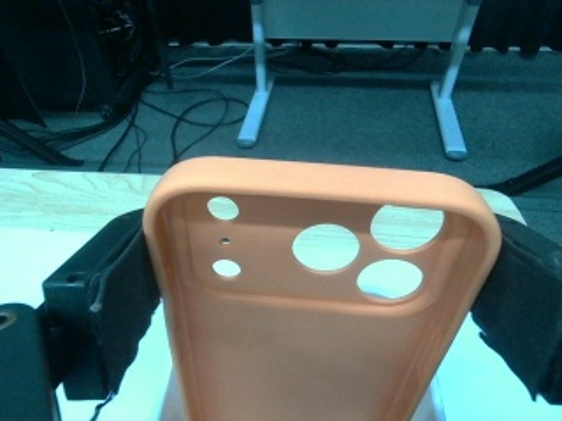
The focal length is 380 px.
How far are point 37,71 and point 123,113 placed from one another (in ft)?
1.115

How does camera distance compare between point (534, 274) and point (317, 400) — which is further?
point (317, 400)

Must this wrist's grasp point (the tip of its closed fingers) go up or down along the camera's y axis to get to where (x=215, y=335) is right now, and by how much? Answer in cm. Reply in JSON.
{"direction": "down", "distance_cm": 2.7}

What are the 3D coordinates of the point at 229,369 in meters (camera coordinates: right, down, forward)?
(-0.016, 0.048, 0.114)

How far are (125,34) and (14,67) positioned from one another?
0.455 metres

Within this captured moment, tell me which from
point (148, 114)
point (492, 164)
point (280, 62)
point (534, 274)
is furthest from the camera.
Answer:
point (280, 62)

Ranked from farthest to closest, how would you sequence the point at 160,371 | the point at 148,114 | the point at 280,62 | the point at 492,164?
1. the point at 280,62
2. the point at 148,114
3. the point at 492,164
4. the point at 160,371

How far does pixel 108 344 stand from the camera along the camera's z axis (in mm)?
67

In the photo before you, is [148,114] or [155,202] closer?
[155,202]

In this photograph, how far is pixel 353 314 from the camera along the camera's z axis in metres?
0.094

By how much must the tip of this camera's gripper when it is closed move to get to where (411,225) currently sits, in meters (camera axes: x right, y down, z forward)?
(0.103, 0.006, 0.209)

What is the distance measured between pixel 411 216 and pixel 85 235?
27.5 centimetres

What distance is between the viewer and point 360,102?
1.635 meters

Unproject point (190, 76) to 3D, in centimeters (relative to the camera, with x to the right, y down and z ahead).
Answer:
(-43.7, -64.6, 181.8)

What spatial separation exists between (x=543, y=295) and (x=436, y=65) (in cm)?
202.1

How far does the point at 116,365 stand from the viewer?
70 millimetres

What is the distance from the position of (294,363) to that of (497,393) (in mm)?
181

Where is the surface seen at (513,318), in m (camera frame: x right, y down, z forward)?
(0.046, 0.021, 0.077)

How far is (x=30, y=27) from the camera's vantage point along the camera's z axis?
1.189 meters

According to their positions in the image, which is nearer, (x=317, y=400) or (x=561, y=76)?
(x=317, y=400)

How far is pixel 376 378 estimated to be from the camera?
0.109m

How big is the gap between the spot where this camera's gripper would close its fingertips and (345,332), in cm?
3.1

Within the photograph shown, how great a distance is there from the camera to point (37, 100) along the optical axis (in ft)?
4.700

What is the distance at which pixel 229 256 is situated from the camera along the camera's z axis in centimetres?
8.8

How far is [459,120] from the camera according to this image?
60.49 inches

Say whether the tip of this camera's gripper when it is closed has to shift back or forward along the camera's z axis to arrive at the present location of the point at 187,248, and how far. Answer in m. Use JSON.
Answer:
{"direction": "back", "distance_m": 0.025}

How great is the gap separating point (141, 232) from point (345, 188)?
0.043 meters
